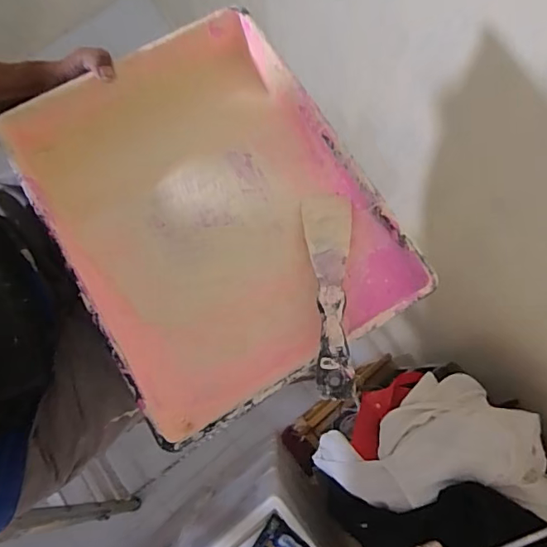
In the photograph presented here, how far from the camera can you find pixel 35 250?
1.505ft

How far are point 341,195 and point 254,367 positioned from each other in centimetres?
19.0

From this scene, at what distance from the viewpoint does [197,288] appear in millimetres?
449

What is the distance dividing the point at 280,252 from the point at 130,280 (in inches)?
5.76

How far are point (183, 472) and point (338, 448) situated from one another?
1.321m

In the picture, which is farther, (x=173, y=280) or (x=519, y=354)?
(x=519, y=354)

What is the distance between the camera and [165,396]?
1.328 feet

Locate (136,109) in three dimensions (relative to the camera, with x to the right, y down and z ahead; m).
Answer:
(-0.154, -0.184, 0.521)

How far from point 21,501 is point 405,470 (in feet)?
2.216

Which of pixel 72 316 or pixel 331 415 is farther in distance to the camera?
pixel 331 415

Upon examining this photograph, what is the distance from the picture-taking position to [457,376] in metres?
0.977

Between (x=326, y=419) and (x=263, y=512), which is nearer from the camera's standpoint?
(x=263, y=512)

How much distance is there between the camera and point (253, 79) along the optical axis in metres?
0.526

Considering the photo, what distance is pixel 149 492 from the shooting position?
216.1 cm

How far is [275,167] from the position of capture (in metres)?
0.493

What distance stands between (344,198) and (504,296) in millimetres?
705

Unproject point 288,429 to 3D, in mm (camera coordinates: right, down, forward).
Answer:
(66, 697, 2098)

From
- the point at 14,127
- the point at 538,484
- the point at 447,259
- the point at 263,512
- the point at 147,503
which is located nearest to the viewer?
the point at 14,127

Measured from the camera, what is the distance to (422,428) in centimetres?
88.4

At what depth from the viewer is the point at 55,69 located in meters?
0.467

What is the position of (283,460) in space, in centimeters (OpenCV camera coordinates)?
(4.1, 79.3, 199.7)

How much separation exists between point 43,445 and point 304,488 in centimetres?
159.7

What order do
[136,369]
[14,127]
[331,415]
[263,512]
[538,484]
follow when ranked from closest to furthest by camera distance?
[136,369]
[14,127]
[538,484]
[263,512]
[331,415]
